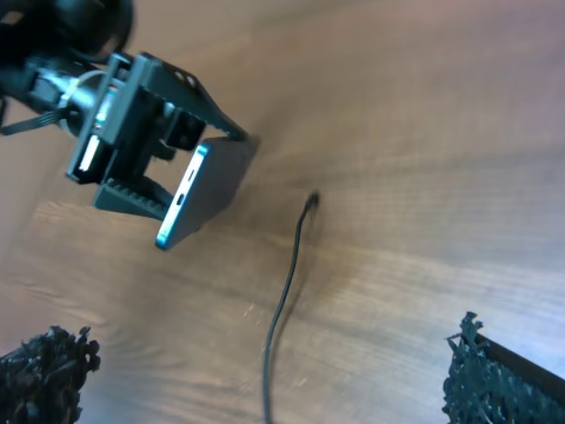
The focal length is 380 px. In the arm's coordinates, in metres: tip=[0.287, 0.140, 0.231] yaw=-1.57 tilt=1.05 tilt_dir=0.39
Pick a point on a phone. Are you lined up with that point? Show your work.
Phone: pixel (223, 157)
Where the gripper would land if lowered vertically: (457, 397)
Error right in the picture ≈ -0.085 m
Error up in the picture ≈ 0.137 m
Picture right, in the arm's axes = (cos(yaw), sin(yaw)) = (cos(-1.57), sin(-1.57)) = (0.001, -1.000)
Picture up, in the arm's axes = (-sin(yaw), cos(yaw)) = (1.000, 0.001)
Move = error right × picture right + error up × picture up = -0.085 × (0.001, -1.000) + 0.137 × (1.000, 0.001) = (0.137, 0.085) m
Goal = tip + move = (0.287, 0.140) + (0.137, 0.085) = (0.424, 0.225) m
Distance to move = √(0.137² + 0.085²) = 0.161 m
Lined up (within 0.02 m)? 0.161 ≥ 0.02, so no
